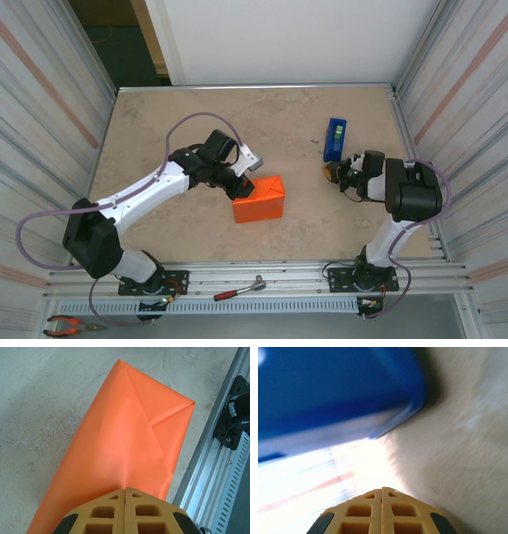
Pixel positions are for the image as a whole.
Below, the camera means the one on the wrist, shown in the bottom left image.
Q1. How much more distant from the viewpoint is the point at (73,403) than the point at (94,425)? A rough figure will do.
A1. My estimate is 147 mm.

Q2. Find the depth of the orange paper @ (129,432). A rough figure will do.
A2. It's roughly 96 mm from the lens.

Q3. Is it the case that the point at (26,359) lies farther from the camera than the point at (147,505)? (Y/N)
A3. Y

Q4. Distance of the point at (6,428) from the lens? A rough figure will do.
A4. About 201 mm.

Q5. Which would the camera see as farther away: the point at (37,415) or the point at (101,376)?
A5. The point at (101,376) is farther.

